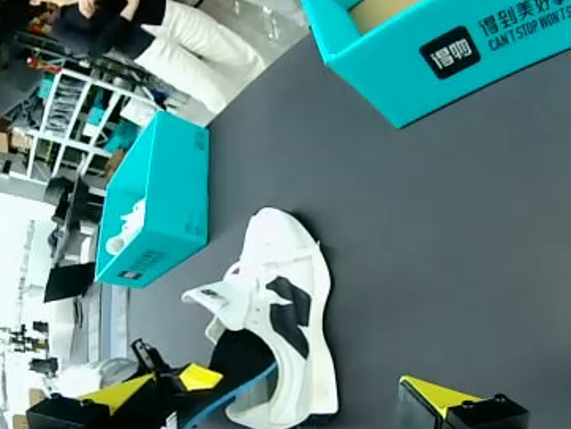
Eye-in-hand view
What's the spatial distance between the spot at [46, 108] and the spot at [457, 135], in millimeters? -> roughly 3934 millimeters
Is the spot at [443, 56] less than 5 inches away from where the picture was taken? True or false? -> false
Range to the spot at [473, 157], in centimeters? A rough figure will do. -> roughly 31 centimeters
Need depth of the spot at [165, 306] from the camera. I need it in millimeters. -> roughly 717 millimeters
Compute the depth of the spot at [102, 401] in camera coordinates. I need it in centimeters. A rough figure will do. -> roughly 7 centimeters
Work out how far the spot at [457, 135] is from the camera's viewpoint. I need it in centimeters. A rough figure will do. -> roughly 33 centimeters
